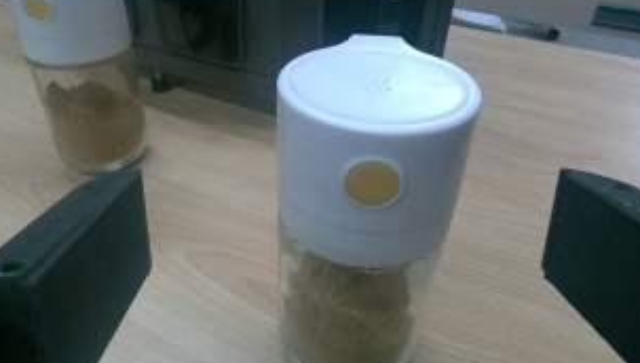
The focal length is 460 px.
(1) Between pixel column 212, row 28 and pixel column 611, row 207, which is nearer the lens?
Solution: Pixel column 611, row 207
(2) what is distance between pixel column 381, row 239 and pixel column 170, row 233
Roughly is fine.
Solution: Around 167 mm
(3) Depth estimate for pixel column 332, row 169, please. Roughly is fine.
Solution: Around 121 mm
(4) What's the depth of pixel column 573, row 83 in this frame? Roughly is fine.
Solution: Around 452 mm
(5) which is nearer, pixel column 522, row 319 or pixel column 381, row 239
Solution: Pixel column 381, row 239
